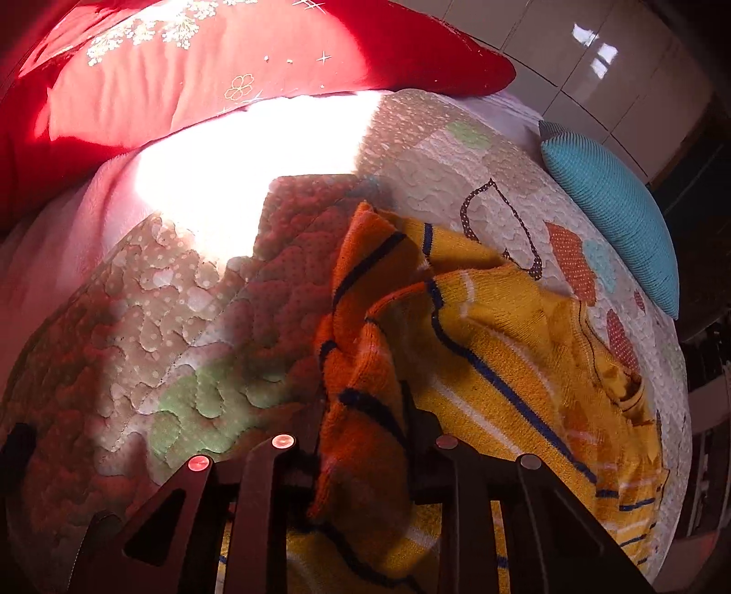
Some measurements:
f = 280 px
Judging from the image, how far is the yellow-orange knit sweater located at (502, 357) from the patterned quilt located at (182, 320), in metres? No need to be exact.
roughly 0.16 metres

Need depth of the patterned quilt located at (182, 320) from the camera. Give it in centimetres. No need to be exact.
roughly 12 centimetres

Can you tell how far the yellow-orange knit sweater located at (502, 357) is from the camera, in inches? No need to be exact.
roughly 5 inches

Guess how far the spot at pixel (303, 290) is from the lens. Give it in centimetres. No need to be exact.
roughly 15 centimetres

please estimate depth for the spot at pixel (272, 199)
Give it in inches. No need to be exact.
roughly 7 inches

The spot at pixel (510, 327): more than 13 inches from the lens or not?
no

